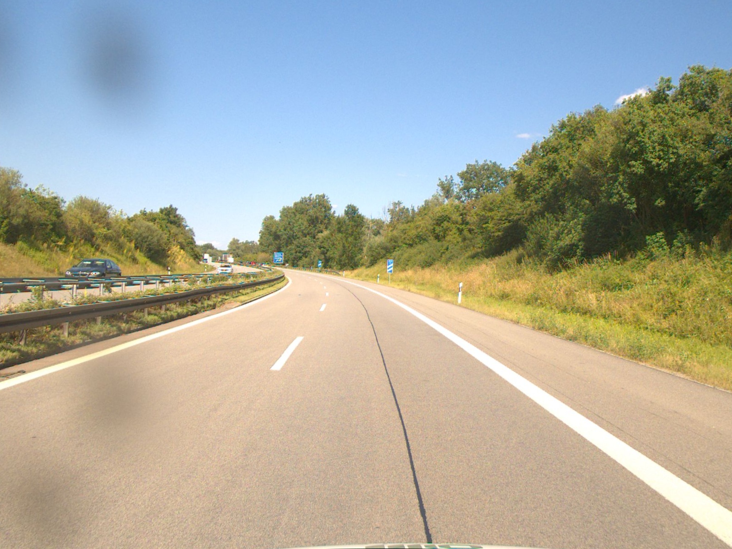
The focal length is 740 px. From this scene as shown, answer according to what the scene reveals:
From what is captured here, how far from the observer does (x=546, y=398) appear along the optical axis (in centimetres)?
906

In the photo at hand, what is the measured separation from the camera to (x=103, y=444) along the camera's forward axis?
673 cm

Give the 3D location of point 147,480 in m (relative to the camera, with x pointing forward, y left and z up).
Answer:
(5.54, 1.62, -1.46)

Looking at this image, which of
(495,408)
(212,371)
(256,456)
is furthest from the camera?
(212,371)

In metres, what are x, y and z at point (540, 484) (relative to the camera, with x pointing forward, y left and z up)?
(5.39, -1.28, -1.46)

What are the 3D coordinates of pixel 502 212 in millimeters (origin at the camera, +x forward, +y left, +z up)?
(58486, -10868, 4675)

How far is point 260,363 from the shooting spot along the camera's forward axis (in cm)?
1252

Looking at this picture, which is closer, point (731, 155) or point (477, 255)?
point (731, 155)

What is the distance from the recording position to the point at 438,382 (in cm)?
1040

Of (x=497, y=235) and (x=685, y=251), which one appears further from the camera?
(x=497, y=235)

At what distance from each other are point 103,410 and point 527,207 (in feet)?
173

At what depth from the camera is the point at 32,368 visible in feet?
40.4

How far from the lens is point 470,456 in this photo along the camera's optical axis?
244 inches

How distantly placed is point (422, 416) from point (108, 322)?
12798 millimetres

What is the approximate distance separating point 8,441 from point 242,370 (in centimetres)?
497

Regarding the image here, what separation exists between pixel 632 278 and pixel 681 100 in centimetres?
662

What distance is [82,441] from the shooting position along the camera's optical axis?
693 centimetres

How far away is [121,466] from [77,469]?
33cm

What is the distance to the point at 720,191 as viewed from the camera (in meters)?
26.8

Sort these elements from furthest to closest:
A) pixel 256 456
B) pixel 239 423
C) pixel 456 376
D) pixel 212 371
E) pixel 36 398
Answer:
pixel 212 371 → pixel 456 376 → pixel 36 398 → pixel 239 423 → pixel 256 456

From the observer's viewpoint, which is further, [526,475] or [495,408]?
[495,408]

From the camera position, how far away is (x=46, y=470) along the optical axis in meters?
5.86

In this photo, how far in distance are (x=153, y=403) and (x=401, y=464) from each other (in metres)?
4.04
